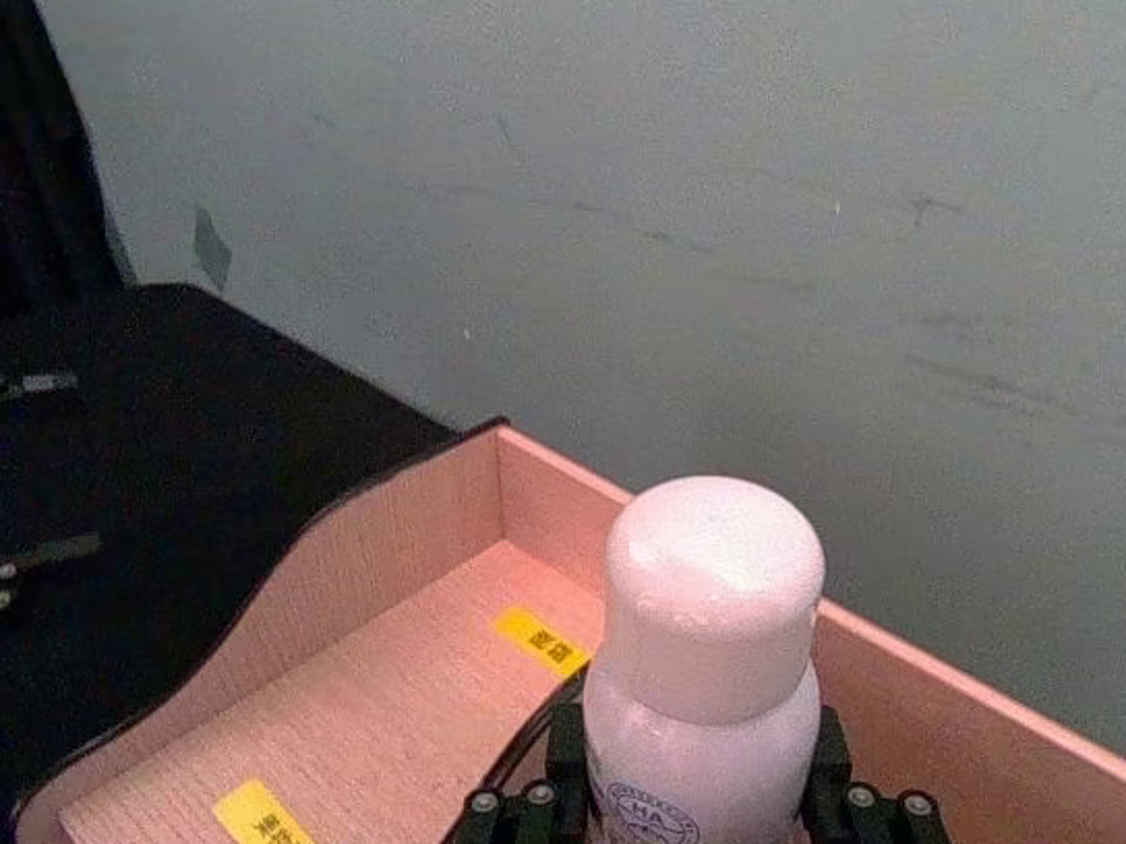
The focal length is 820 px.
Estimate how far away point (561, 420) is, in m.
0.488
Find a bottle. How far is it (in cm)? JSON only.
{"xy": [700, 687], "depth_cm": 11.7}
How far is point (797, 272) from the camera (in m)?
0.341
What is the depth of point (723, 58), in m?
0.319
